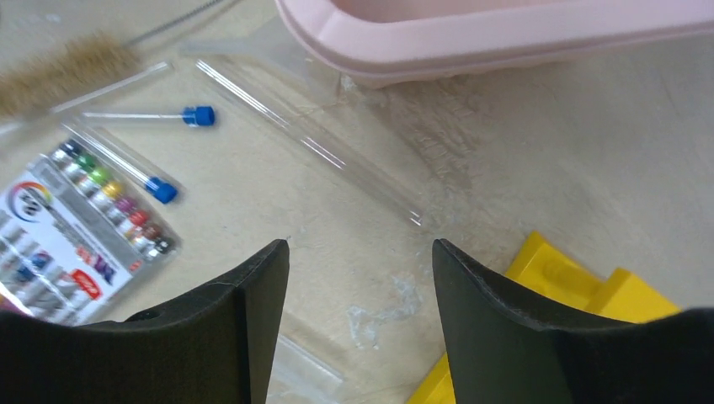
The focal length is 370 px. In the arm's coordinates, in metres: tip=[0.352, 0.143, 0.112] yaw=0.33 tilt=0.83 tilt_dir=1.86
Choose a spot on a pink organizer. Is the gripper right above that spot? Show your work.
Pink organizer: pixel (390, 41)
Where the gripper would land: (354, 220)
Gap right in the picture ~ 0.007 m
Gap up in the picture ~ 0.064 m
Picture right, in the arm's axes = (cos(yaw), sin(yaw)) = (cos(0.33), sin(0.33)) = (0.946, 0.324)
Picture up, in the arm's axes = (-sin(yaw), cos(yaw)) = (-0.324, 0.946)
Move = gap right * picture right + gap up * picture up = 0.007 * (0.946, 0.324) + 0.064 * (-0.324, 0.946) = (-0.014, 0.063) m
New position = tip + move = (0.352, 0.143) + (-0.014, 0.063) = (0.338, 0.206) m
Length of the move = sqrt((-0.014)**2 + 0.063**2) = 0.065 m
Lined up (within 0.02 m)? 0.065 >= 0.02, so no
